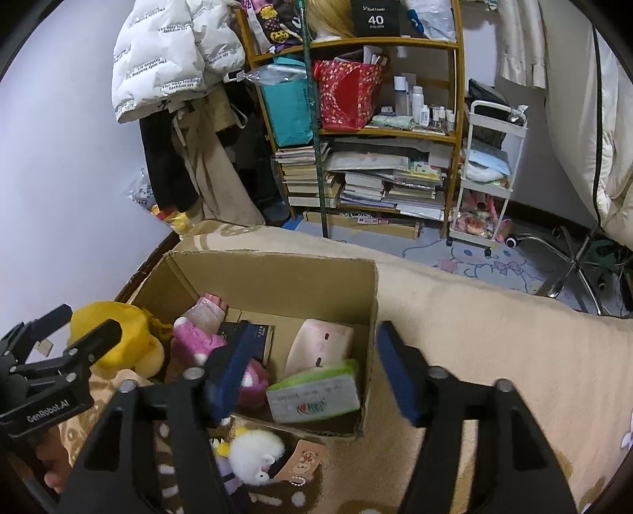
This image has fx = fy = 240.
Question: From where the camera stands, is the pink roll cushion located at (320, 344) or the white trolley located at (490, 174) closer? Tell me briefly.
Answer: the pink roll cushion

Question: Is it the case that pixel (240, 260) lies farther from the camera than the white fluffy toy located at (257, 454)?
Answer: Yes

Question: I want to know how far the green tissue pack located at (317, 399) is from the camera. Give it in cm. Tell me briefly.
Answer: 12.5cm.

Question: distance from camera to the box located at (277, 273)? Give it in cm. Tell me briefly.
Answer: Somewhere near 24.2cm.

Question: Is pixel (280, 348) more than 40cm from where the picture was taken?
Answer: No

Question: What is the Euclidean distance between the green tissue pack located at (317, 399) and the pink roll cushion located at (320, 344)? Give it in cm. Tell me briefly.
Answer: Just about 8.8cm.

